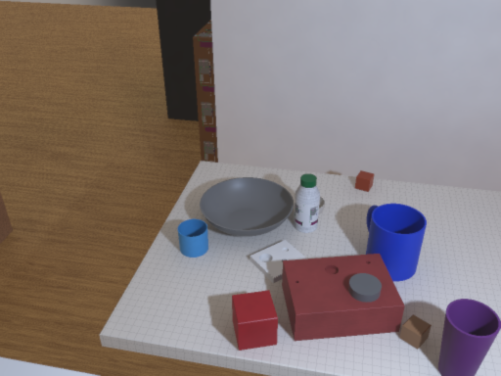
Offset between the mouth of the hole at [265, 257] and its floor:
1.0 cm
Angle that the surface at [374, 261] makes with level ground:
1 degree
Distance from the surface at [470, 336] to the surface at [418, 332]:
11.1 cm
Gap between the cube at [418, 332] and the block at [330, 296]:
0.7 cm
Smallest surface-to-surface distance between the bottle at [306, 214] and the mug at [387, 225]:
9.0 cm
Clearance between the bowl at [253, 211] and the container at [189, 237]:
1.0 cm
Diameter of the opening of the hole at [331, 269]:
2.2 cm
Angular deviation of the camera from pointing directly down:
57 degrees
